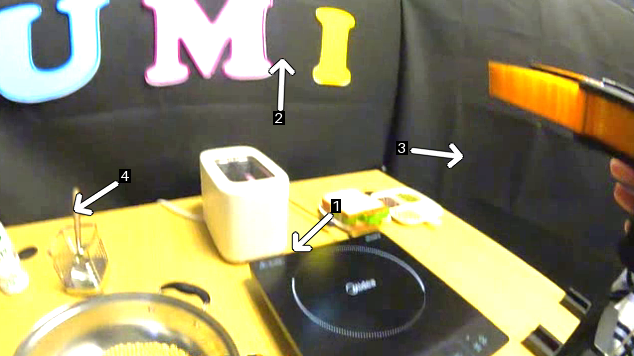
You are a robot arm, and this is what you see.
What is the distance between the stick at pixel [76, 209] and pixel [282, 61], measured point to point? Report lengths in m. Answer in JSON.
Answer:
{"value_m": 0.72}
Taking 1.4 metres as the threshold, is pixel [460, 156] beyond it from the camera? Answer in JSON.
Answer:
{"value": false}
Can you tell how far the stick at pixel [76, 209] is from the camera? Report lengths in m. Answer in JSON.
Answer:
{"value_m": 0.45}
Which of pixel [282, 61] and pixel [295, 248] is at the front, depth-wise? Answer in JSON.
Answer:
{"value": "pixel [295, 248]"}
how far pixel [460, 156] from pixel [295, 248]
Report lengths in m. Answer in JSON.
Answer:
{"value_m": 0.71}
